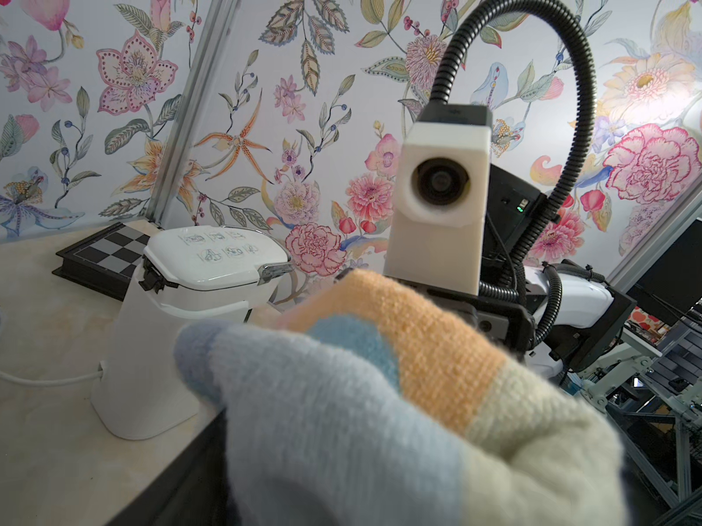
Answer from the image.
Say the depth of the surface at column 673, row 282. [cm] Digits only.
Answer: 58.9
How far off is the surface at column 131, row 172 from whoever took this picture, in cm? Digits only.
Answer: 69.1
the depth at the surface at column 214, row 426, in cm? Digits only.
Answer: 6.7
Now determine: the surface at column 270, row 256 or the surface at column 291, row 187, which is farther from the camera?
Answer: surface at column 291, row 187
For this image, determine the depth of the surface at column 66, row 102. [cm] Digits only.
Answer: 49.9
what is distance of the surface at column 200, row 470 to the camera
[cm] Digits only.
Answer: 6.5
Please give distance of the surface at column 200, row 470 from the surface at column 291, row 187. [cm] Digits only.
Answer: 71.8
